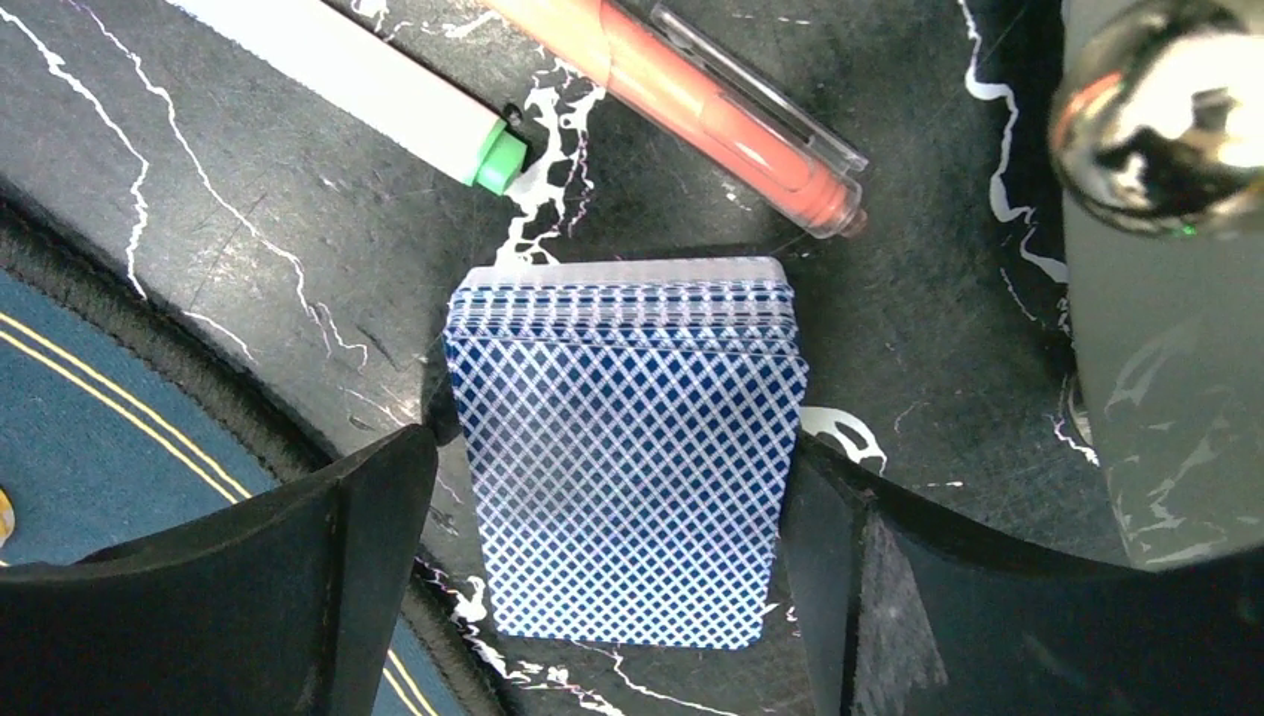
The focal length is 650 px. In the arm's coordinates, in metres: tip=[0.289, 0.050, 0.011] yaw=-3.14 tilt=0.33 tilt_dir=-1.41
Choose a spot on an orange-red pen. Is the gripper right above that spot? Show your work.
Orange-red pen: pixel (701, 105)
Going straight down, the gripper lands at: (599, 441)
Gap right in the picture ≈ 0.019 m
Gap up in the picture ≈ 0.074 m
Picture right, in the arm's axes = (cos(yaw), sin(yaw)) = (cos(-3.14), sin(-3.14)) = (-1.000, -0.002)
Picture up, in the arm's axes = (-sin(yaw), cos(yaw)) = (0.002, -1.000)
Move = gap right * picture right + gap up * picture up = 0.019 * (-1.000, -0.002) + 0.074 * (0.002, -1.000) = (-0.019, -0.074) m
New position = tip + move = (0.289, 0.050) + (-0.019, -0.074) = (0.270, -0.024) m
Length of the move = sqrt((-0.019)^2 + (-0.074)^2) = 0.076 m
Lined up (within 0.02 m)? 0.076 >= 0.02, so no
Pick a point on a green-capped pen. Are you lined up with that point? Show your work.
Green-capped pen: pixel (373, 90)
Going straight down, the gripper lands at: (599, 441)
Gap right in the picture ≈ -0.035 m
Gap up in the picture ≈ 0.076 m
Picture right, in the arm's axes = (cos(yaw), sin(yaw)) = (cos(-3.14), sin(-3.14)) = (-1.000, -0.002)
Picture up, in the arm's axes = (-sin(yaw), cos(yaw)) = (0.002, -1.000)
Move = gap right * picture right + gap up * picture up = -0.035 * (-1.000, -0.002) + 0.076 * (0.002, -1.000) = (0.035, -0.076) m
New position = tip + move = (0.289, 0.050) + (0.035, -0.076) = (0.324, -0.026) m
Length of the move = sqrt(0.035^2 + (-0.076)^2) = 0.084 m
Lined up (within 0.02 m)? 0.084 >= 0.02, so no
